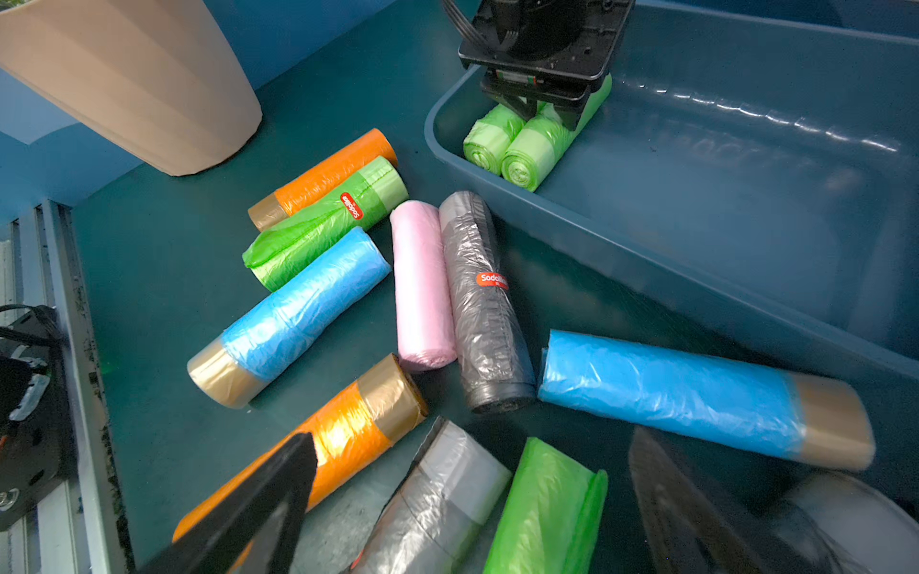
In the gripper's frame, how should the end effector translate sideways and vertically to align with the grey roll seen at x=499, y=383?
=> Right 19 mm; down 51 mm.
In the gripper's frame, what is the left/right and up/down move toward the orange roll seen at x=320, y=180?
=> Left 143 mm; up 23 mm.
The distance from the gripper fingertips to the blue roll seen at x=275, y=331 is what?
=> About 204 mm.
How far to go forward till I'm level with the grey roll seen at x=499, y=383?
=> About 82 mm.
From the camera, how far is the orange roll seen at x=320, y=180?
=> About 320 mm.
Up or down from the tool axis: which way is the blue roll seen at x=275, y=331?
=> Down.
